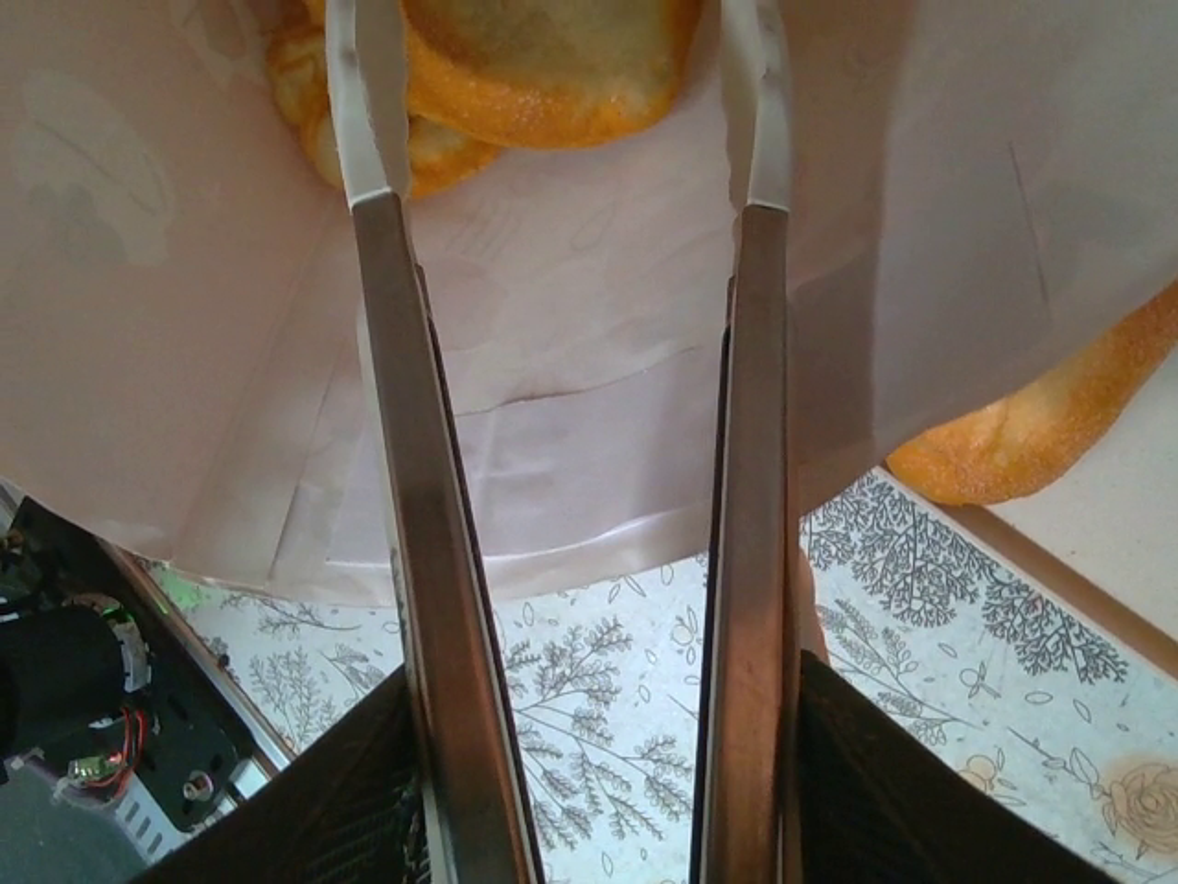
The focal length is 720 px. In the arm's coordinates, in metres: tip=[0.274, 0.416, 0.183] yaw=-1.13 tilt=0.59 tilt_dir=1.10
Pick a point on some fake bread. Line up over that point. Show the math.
Fake bread: pixel (1007, 450)
Where the gripper would land: (606, 688)
Gap right in the image ≈ 0.064 m
Gap up in the image ≈ 0.028 m
Image right, in the arm's axes = (cos(yaw), sin(yaw)) = (cos(-1.13), sin(-1.13)) = (0.427, -0.904)
Image up, in the arm's axes = (-sin(yaw), cos(yaw)) = (0.904, 0.427)
Move = gap right × image right + gap up × image up = 0.064 × (0.427, -0.904) + 0.028 × (0.904, 0.427) = (0.053, -0.046) m
New position = tip + move = (0.274, 0.416) + (0.053, -0.046) = (0.327, 0.370) m
Length of the move = √(0.053² + (-0.046)²) = 0.070 m
Already lined up (within 0.02 m)? 0.070 ≥ 0.02, so no
